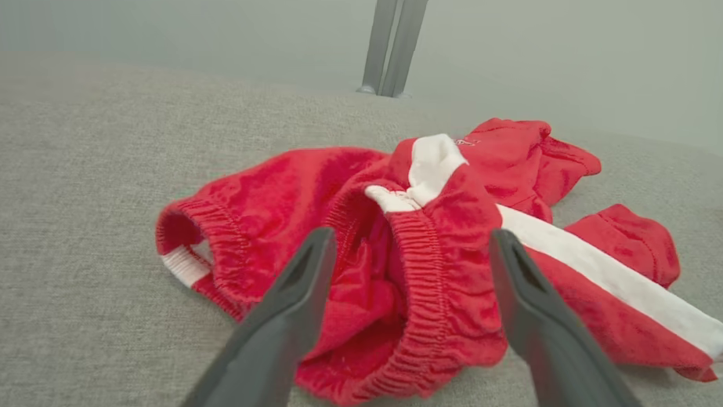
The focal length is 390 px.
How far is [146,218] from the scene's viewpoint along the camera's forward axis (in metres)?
0.22

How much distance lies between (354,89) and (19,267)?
0.60 m

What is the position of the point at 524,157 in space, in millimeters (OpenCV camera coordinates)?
(121, -35, 275)

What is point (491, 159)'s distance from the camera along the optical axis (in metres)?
0.26

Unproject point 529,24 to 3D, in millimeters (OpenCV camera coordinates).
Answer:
(296, -315, 654)

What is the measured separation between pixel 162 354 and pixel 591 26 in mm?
803

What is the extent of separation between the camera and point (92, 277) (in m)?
0.19

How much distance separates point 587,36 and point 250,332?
2.672 feet

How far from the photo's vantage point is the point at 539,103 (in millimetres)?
758

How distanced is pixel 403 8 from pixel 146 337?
2.010 ft

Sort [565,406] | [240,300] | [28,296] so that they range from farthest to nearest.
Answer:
[28,296], [240,300], [565,406]

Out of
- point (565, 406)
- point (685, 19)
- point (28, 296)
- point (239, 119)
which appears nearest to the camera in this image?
point (565, 406)

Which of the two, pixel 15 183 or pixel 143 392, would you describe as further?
pixel 15 183

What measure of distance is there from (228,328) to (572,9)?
29.32 inches

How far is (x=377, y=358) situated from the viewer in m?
0.16

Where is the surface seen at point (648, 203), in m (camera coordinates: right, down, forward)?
(0.271, -0.001, 0.332)

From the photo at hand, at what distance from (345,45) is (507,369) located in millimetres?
602

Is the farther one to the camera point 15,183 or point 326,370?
point 15,183

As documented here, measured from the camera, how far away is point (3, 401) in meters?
0.14

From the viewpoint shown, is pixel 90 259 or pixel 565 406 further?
pixel 90 259

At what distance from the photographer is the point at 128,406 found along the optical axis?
15.1 cm

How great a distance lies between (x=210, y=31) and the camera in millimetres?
631

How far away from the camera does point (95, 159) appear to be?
0.25 m
